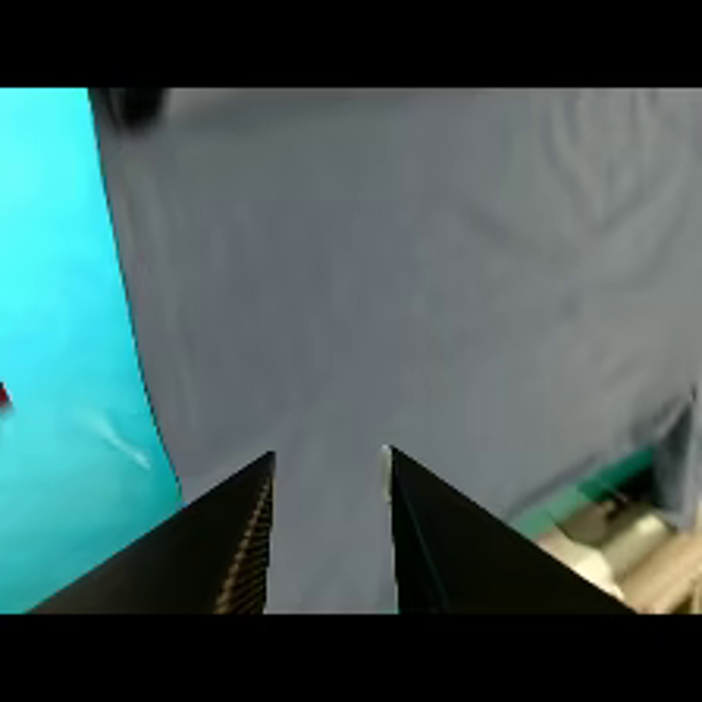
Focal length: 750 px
(1) I'd like the distance from the camera to the spot at (669,211). Roughly is fine.
Solution: 0.52m.
(2) Figure out the depth difference between the spot at (440,246) and the closer spot at (20,390)
Roughly is fine.
Solution: 0.12m.
(3) What's the camera's distance to the spot at (531,462)? Roughly is fine.
Solution: 0.50m.
